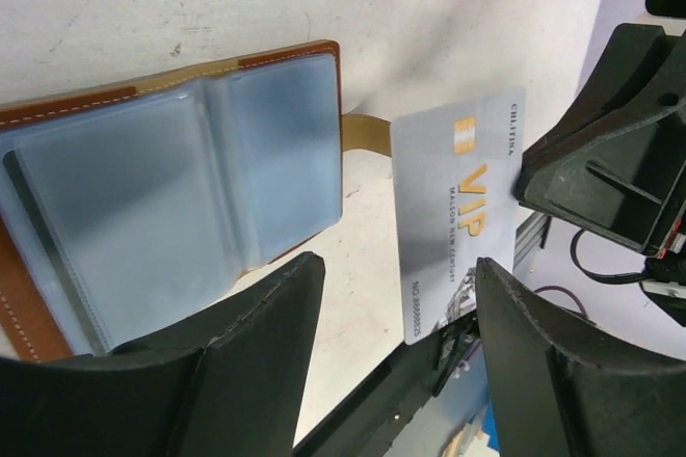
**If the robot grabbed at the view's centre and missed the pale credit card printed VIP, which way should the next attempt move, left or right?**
right

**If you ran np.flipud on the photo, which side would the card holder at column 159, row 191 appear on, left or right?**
left

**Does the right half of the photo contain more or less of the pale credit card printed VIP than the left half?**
more

